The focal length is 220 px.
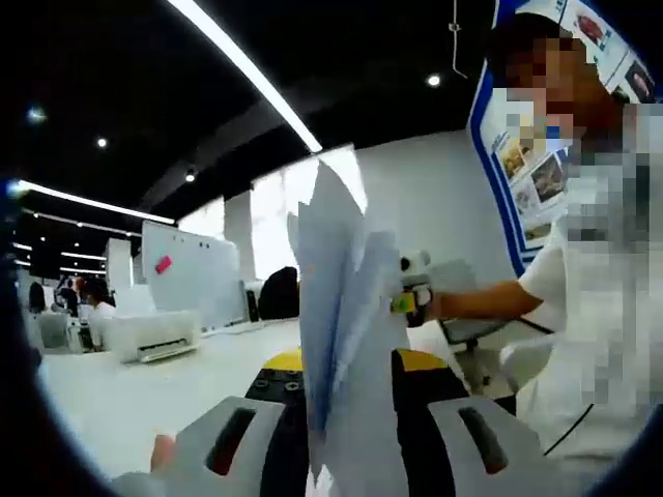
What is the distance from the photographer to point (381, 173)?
2673 millimetres

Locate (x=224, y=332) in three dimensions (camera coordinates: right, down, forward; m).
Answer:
(-0.657, 0.434, 0.941)

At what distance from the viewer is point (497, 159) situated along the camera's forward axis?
73.54 inches

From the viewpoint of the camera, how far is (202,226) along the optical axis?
3.467 m

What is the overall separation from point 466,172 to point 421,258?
258.6 centimetres

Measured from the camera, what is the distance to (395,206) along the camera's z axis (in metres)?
2.569

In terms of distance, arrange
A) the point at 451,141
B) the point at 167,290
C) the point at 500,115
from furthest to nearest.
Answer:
1. the point at 451,141
2. the point at 500,115
3. the point at 167,290

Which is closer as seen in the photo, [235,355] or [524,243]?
[235,355]

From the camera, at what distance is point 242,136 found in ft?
7.521

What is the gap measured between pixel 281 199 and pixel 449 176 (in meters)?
2.320

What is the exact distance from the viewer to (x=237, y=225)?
3180 mm

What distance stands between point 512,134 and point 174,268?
282.1 cm

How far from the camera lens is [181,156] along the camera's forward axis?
84.98 inches

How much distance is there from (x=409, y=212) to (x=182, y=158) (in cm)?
319.4

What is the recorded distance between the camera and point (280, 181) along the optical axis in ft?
10.077

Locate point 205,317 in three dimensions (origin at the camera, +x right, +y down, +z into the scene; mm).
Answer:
(-889, 416, 1080)

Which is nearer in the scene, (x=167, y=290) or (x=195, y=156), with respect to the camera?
(x=167, y=290)

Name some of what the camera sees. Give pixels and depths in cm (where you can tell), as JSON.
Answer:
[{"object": "printer", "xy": [150, 337]}, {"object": "whiteboard", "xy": [192, 274], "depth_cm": 106.6}]
